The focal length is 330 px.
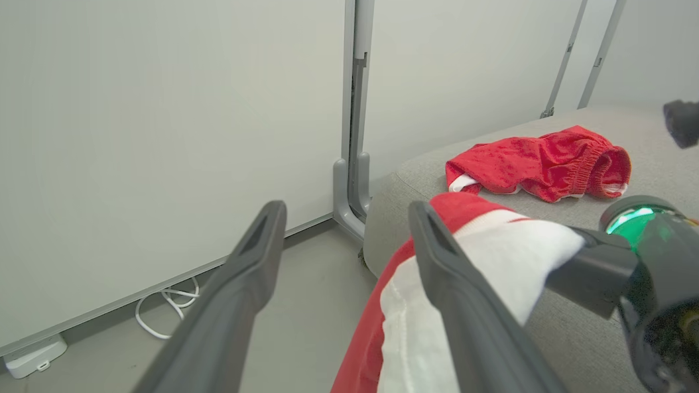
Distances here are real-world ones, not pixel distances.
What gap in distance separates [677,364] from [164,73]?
2.090ft

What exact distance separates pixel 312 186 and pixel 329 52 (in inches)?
12.53

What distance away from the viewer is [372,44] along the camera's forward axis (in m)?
0.727

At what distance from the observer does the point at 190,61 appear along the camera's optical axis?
533 mm

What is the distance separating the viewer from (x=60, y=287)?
0.570 metres

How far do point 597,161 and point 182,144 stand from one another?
0.671 metres

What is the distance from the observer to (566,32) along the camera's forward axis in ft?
3.885

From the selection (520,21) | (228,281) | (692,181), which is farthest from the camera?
(520,21)

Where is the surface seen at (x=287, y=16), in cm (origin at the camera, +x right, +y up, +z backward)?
(-11.5, 33.6, -59.3)

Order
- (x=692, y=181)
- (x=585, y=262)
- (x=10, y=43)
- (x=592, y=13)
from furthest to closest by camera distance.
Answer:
(x=592, y=13) > (x=692, y=181) > (x=10, y=43) > (x=585, y=262)

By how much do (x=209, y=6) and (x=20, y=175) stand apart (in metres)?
0.383

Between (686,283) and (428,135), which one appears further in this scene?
(428,135)

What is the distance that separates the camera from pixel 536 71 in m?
1.194

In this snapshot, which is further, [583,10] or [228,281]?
[583,10]

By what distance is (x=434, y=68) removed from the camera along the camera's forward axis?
2.869 ft

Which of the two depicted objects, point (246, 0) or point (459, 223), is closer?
point (459, 223)

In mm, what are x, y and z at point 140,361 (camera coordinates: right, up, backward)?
(-397, -316, -620)

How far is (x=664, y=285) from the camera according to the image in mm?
94

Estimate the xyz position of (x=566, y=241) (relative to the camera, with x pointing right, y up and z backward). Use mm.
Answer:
(78, -16, -113)

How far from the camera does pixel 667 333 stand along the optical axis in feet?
0.303

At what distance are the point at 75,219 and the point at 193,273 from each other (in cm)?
25.7

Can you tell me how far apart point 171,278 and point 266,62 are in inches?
19.36

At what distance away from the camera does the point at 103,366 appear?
0.611 metres
